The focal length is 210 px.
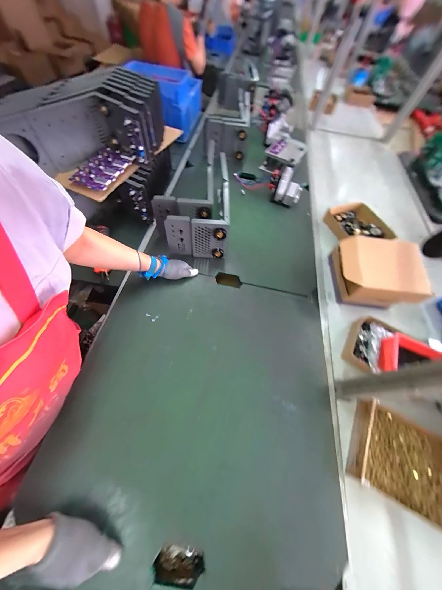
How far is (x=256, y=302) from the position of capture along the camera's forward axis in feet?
2.055

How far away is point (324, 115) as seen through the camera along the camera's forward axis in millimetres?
1379

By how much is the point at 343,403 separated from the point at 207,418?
344 mm

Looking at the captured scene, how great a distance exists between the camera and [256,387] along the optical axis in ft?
1.637

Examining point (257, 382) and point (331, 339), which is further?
point (331, 339)

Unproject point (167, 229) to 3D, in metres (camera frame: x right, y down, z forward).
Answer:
(-0.162, -0.200, 0.627)

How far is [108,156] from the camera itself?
2.261ft

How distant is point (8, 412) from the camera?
23.5 cm

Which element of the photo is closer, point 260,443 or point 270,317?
point 260,443

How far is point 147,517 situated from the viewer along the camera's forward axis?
358mm

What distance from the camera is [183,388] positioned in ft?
1.600

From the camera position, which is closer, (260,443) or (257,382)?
(260,443)

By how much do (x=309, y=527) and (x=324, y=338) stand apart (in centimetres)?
40.2

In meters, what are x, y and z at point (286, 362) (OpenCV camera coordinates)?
(0.170, 0.175, 0.536)

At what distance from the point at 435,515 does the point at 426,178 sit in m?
1.324

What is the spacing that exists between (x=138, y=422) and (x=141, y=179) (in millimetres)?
713

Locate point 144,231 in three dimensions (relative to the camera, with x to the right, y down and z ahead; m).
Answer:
(-0.301, -0.249, 0.811)

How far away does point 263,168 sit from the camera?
3.457 feet

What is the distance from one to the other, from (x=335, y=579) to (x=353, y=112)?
2126 mm

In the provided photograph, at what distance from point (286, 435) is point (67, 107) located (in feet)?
3.535

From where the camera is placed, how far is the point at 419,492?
1.402ft
